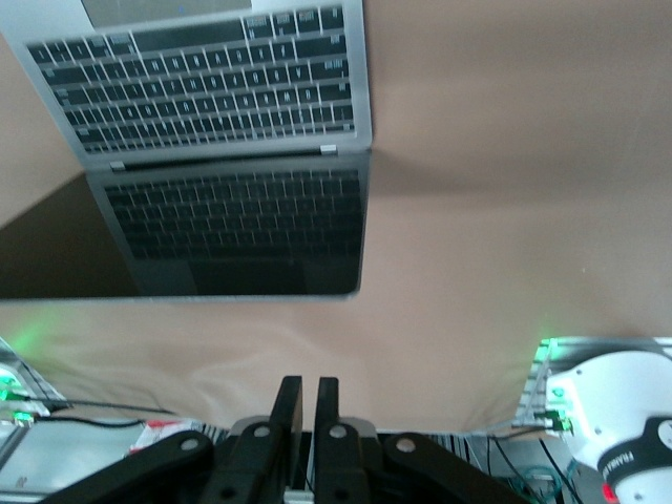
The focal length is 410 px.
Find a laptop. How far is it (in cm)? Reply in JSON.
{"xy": [213, 118], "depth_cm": 37.1}
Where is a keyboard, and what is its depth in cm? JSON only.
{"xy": [259, 78], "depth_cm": 34.4}
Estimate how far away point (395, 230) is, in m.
0.44
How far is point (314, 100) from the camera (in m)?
0.35
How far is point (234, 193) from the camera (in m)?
0.34
